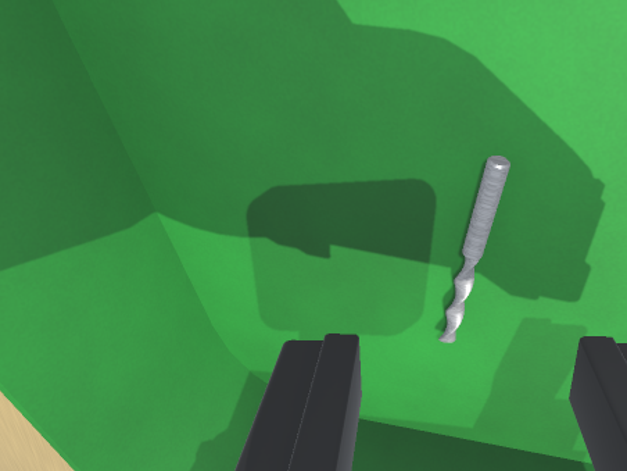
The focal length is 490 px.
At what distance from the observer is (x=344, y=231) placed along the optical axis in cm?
12.6

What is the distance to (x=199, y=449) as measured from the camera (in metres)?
0.168

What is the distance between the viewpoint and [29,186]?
0.401 ft

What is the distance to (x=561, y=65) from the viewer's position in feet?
0.257

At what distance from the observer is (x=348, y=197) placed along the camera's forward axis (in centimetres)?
11.9

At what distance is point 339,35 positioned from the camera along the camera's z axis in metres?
0.095

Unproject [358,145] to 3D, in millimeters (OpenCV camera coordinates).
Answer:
(10, -20, 108)

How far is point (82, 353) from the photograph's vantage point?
0.138 meters

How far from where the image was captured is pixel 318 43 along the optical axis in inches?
3.85
